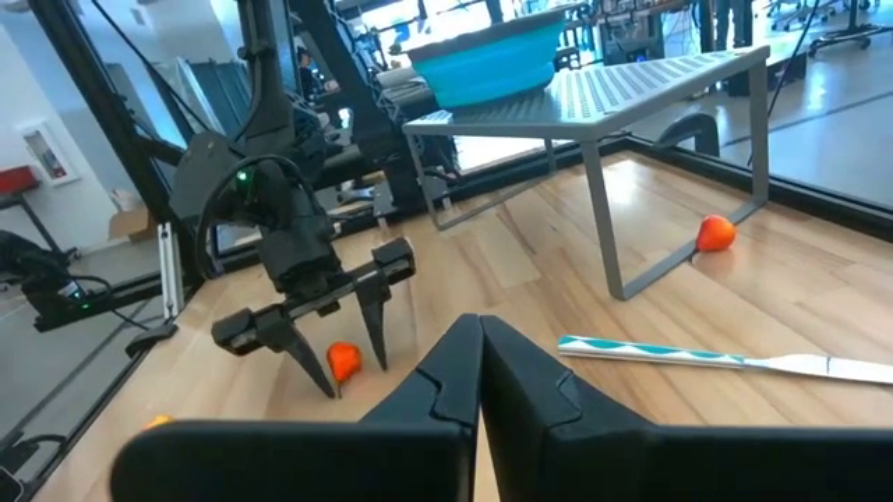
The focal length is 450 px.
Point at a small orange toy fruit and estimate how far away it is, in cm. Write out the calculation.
Location: (717, 232)
Endpoints: (716, 215), (716, 250)
Size in the image = 250 − 215 = 35 px
Real size ≈ 3.2 cm
Depth = focal length × real size / size in the image = 450 × 3.2 / 35 = 41.1 cm
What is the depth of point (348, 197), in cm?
92.8
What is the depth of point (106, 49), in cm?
64.2
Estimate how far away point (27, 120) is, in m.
4.382
